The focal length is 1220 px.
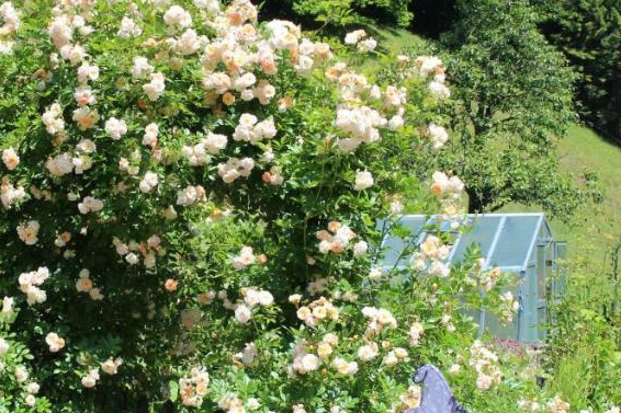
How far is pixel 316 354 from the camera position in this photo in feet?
17.4

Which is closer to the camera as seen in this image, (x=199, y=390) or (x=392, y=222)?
(x=199, y=390)

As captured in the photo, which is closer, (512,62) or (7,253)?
(7,253)

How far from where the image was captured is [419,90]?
6141 millimetres

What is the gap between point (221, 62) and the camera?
5586mm

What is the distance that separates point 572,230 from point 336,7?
37.2ft

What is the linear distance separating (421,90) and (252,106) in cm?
89

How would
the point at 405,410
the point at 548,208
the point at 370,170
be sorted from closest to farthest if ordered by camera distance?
the point at 405,410 < the point at 370,170 < the point at 548,208

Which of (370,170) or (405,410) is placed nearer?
(405,410)

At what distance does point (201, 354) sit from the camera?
596cm

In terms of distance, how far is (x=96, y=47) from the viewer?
18.3 feet

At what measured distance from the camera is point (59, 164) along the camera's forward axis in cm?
543

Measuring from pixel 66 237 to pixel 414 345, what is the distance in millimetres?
1726

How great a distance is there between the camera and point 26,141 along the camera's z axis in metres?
5.64

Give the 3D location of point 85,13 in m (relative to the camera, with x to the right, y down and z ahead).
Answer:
(-1.07, -0.91, 5.79)

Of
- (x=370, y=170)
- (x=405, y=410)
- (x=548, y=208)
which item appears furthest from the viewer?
(x=548, y=208)

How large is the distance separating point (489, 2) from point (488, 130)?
284 centimetres

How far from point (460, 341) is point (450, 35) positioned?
26.4 meters

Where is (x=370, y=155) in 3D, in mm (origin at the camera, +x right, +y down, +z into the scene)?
(284, -245, 5910)

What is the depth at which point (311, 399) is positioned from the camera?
5247 mm

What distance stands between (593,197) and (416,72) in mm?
21975

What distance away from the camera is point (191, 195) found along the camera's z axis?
5510mm

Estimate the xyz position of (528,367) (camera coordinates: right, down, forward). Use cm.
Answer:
(109, 81, 617)
